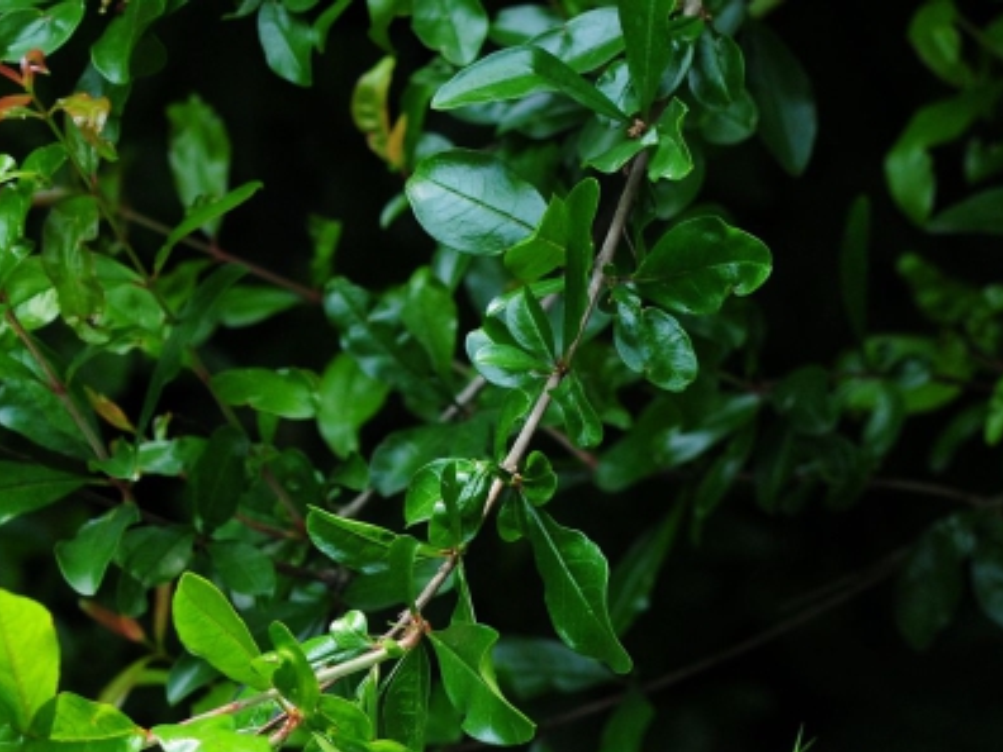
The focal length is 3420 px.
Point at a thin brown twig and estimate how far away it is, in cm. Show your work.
Position in the image: (517, 451)
Endpoints: (330, 684), (654, 112)
Apparent size = √((654 - 330)² + (684 - 112)²) = 657 px
Actual size ≈ 13.9 cm
Distance = focal length · actual size / apparent size = 3420 · 13.9 / 657 = 72.4 cm
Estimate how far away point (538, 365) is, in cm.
73.3
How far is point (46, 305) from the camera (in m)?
0.802
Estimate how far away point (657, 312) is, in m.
0.752
